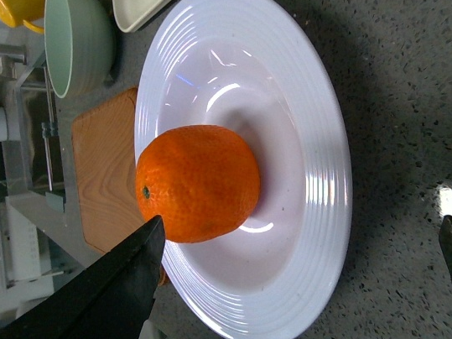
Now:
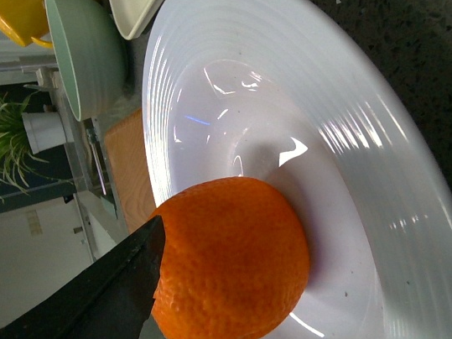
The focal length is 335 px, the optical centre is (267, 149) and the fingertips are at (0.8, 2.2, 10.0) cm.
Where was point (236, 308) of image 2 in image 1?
[210, 196]
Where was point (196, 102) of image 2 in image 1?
[192, 69]
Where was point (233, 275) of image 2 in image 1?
[211, 175]
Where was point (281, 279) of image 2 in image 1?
[241, 186]
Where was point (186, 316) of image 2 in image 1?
[177, 198]
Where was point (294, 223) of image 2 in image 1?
[254, 157]
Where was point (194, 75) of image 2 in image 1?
[194, 49]
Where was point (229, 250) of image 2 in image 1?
[209, 160]
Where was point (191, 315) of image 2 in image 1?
[180, 197]
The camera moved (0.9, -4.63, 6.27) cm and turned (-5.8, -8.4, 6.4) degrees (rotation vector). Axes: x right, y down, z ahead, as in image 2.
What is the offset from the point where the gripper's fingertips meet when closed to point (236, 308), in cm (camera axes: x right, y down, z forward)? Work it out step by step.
Match in image 1: (210, 196)
Lens distortion: small
Without the rotation = (210, 196) rotated by (5.8, 8.4, -6.4) degrees = (263, 165)
Parallax in y = 165 - 308 = -143 px
Pixels from centre = 165 - 149 = 16 px
Depth = (focal length · move down - pixels from centre · move ahead) / parallax = (335 · (-4.63) - 16 · 6.27) / (-143) = (-1551.05 - 100.32) / (-143) = -1651.37 / (-143) = 11.5 cm
Right of the camera = (x - centre x) · depth / focal length = (236 - 267) · 11.5 / 335 = -1.1 cm
Down from the camera = (y - centre y) · depth / focal length = (308 - 149) · 11.5 / 335 = 5.5 cm
From the fingertips = (right, down, depth) - fingertips = (-1.1, 5.5, 11.5) - (0.8, 2.2, 10.0) = (-1.9, 3.3, 1.5) cm
Between the fingers? no
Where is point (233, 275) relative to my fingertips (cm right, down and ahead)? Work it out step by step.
Match in image 1: (211, 175)
Lens distortion: small
Without the rotation = (211, 175) rotated by (5.8, 8.4, -6.4) degrees = (262, 144)
Parallax in y = 144 - 275 = -131 px
Pixels from centre = 144 - 149 = -5 px
Depth = (focal length · move down - pixels from centre · move ahead) / parallax = (335 · (-4.63) - (-5) · 6.27) / (-131) = (-1551.05 - (-31.35)) / (-131) = -1519.7 / (-131) = 11.6 cm
Right of the camera = (x - centre x) · depth / focal length = (233 - 267) · 11.6 / 335 = -1.2 cm
Down from the camera = (y - centre y) · depth / focal length = (275 - 149) · 11.6 / 335 = 4.4 cm
From the fingertips = (right, down, depth) - fingertips = (-1.2, 4.4, 11.6) - (0.8, 2.2, 10.0) = (-2.0, 2.2, 1.6) cm
Between the fingers? no
